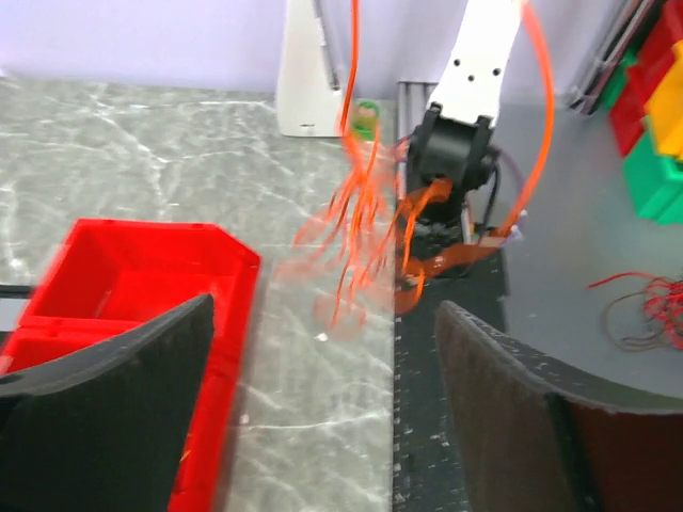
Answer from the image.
Q1. How far does the arm still need to advance before the fingertips are even with the red tray at (117, 274)?
[A] 11.8 inches
[B] 3.1 inches
[C] 7.6 inches
[D] 4.9 inches
A1. [C]

Q2. how much left or right till im lined up with the red tray at (117, 274)
[A] right 9.5 inches
[B] left 9.5 inches
A2. [B]

